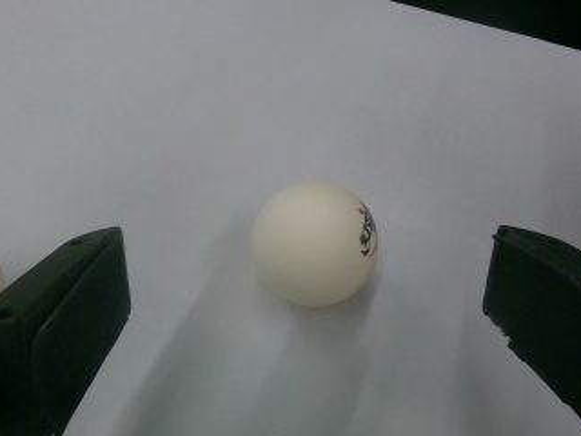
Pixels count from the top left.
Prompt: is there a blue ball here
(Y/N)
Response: N

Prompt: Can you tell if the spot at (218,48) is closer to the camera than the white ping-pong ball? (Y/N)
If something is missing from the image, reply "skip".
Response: N

